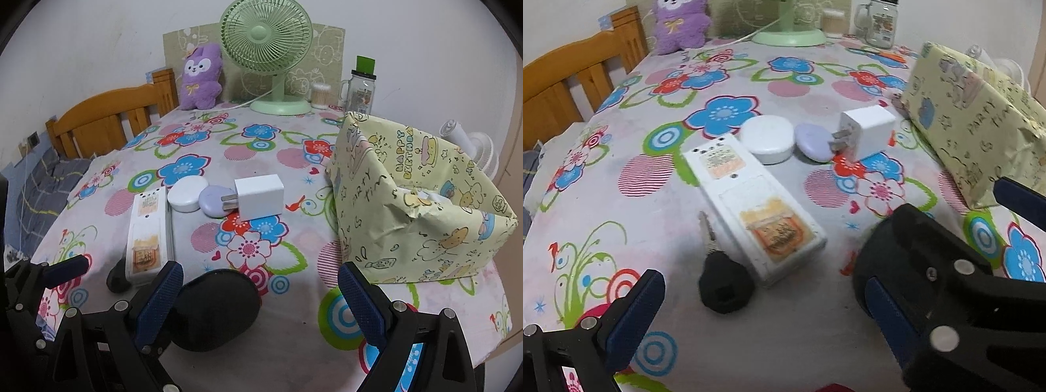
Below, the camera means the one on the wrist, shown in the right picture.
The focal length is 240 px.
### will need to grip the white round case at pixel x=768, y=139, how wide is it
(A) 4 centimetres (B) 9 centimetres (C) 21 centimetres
A

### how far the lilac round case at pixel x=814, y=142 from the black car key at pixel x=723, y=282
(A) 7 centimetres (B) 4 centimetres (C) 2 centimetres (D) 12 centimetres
D

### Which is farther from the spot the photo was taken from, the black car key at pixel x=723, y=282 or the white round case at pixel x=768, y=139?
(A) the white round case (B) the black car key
A

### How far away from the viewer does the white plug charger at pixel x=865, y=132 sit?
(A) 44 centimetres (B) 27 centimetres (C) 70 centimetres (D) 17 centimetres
D

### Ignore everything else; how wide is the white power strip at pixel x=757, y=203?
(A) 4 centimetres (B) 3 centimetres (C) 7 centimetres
A

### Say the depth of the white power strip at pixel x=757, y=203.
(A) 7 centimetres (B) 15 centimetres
B

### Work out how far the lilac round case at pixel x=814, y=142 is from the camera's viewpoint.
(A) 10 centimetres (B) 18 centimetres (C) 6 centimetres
B

